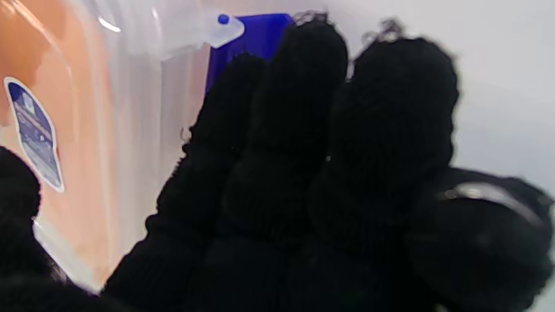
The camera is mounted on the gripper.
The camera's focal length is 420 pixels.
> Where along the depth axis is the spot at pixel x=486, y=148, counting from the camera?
0.139 metres
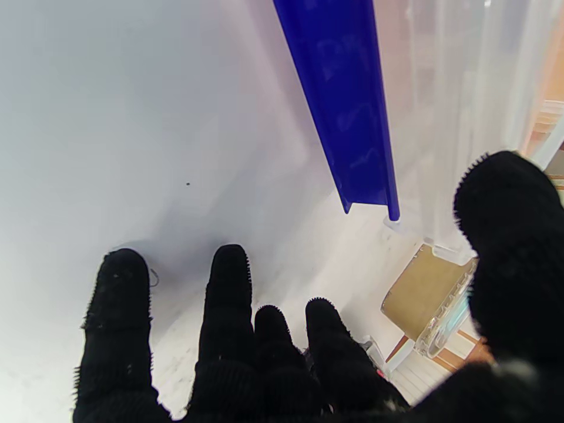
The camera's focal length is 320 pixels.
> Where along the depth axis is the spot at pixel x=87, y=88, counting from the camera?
0.094 metres
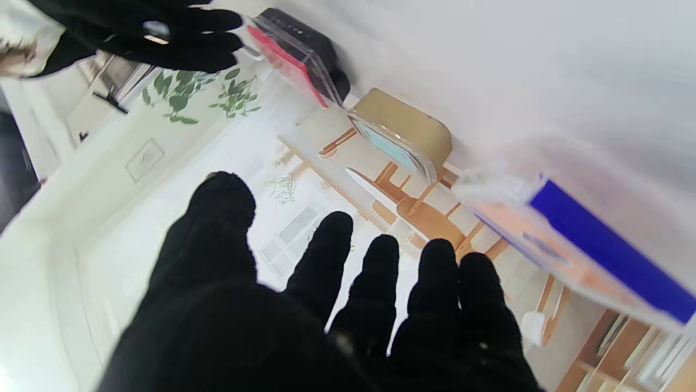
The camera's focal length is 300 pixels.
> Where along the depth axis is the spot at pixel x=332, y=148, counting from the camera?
0.721 metres
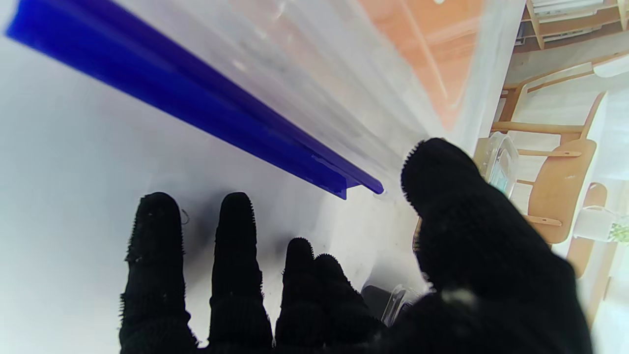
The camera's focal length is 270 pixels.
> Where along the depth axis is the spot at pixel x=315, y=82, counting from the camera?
0.167 metres
